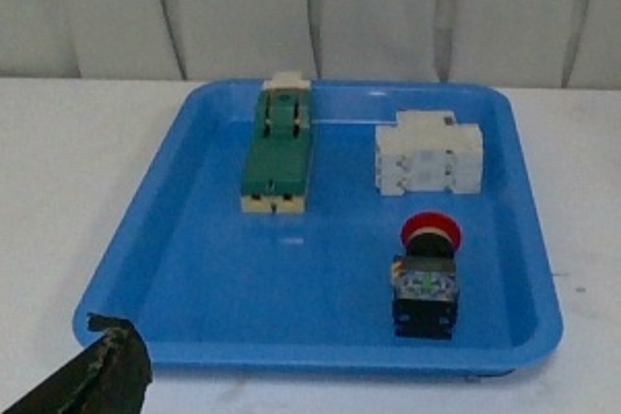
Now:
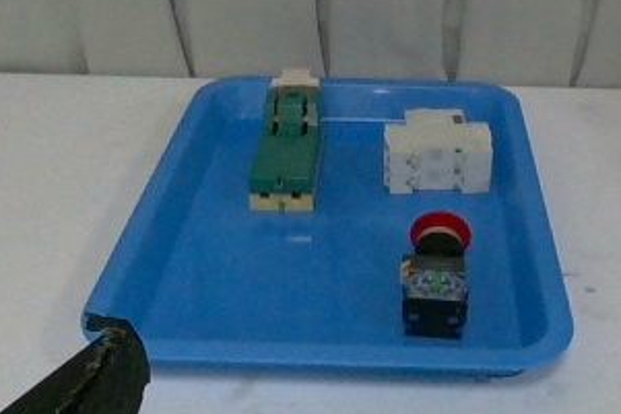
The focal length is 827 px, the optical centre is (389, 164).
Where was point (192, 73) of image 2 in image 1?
[185, 76]
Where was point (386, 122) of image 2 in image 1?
[378, 124]
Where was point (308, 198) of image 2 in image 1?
[300, 200]
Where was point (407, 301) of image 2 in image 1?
[398, 302]
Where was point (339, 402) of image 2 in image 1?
[331, 403]
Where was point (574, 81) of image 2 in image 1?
[565, 82]
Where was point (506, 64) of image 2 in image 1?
[498, 66]
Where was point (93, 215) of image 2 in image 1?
[86, 219]
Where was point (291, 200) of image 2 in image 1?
[283, 202]
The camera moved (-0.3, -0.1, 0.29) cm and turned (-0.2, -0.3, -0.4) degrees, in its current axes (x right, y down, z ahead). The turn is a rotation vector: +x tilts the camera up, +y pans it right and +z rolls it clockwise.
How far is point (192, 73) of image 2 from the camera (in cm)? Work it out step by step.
Match in image 1: (185, 76)
Lens distortion: small
With the camera's turn undone = (185, 76) rotated by (0.2, 0.3, 0.4) degrees = (190, 72)
Parallax in x = 190 - 192 = -2 px, too small to triangulate
Depth by eye ~ 74.7 cm
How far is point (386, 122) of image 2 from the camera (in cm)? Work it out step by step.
Match in image 1: (378, 124)
Lens distortion: small
With the camera's turn undone = (378, 124) rotated by (0.2, 0.3, 0.4) degrees = (383, 121)
Parallax in x = 383 - 386 = -3 px, too small to triangulate
Depth by eye ~ 68.1 cm
